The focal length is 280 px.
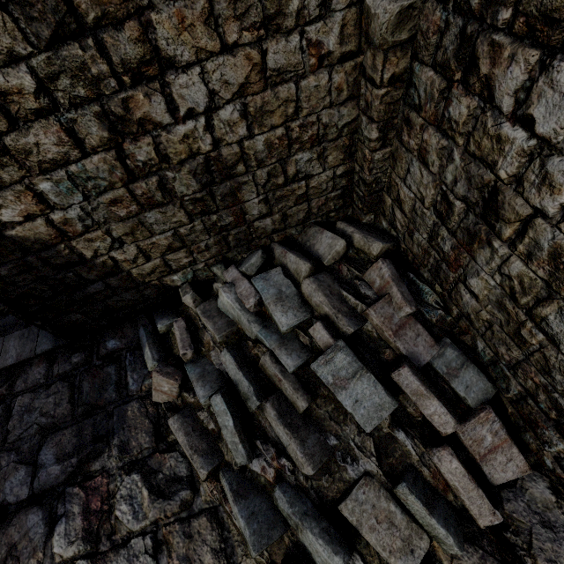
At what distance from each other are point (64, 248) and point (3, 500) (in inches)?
145

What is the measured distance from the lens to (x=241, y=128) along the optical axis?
3.18m

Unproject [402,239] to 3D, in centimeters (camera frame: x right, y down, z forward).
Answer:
(177, -63, 414)

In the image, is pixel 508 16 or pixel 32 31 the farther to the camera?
pixel 32 31

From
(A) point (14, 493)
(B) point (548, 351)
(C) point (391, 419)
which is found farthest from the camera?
(A) point (14, 493)

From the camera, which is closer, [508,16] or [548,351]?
[508,16]

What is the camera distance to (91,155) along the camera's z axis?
2924 mm

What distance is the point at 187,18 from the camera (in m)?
2.35

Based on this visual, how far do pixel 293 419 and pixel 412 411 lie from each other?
1367 mm

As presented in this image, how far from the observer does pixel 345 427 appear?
3182 mm

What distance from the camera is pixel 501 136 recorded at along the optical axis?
2.19m

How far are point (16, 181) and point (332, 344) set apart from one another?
149 inches

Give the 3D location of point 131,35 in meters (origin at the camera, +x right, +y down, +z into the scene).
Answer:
(-1.24, -2.03, 2.33)

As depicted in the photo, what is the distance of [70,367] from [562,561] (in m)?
6.91

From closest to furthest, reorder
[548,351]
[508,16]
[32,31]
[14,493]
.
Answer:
[508,16] → [32,31] → [548,351] → [14,493]

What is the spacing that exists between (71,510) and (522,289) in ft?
19.3

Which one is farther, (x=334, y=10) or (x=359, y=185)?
(x=359, y=185)

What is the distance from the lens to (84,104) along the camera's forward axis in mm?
2580

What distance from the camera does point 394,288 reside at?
11.4ft

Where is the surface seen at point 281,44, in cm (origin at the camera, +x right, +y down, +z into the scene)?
(0, -226, 269)

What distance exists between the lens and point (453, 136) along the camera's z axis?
262cm

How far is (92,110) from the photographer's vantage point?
263 cm

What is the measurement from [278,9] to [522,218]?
2734 millimetres
